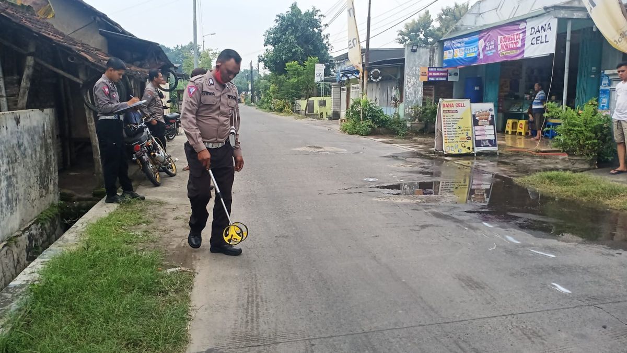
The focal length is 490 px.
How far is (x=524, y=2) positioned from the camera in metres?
15.5

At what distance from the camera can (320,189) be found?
7715mm

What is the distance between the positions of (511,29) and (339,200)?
883cm

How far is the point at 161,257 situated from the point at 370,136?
13.6 metres

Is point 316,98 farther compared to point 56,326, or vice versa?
point 316,98

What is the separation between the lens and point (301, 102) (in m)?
37.9

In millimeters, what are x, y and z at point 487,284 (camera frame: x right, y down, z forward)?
(1413, 875, 3951)

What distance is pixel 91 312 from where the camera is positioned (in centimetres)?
326

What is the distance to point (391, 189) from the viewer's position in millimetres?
7746

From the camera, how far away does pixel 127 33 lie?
12.5m

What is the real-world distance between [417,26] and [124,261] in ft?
142

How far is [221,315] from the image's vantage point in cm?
343

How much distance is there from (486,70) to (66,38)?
1403cm

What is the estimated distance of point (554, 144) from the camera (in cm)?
988

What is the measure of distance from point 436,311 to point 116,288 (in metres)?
2.33

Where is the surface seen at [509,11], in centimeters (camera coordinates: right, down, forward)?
(657, -553, 1631)

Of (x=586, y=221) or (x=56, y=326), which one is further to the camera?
(x=586, y=221)

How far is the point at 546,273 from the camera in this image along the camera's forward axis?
4172 mm

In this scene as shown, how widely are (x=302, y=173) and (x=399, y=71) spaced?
11.8 metres

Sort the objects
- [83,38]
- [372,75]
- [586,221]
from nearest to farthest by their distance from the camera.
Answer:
[586,221]
[83,38]
[372,75]

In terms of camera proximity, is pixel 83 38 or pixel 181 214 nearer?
pixel 181 214

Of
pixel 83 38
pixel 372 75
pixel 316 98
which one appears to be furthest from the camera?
pixel 316 98

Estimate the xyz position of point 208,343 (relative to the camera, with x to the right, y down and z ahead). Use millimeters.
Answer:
(-661, 1047, 3053)
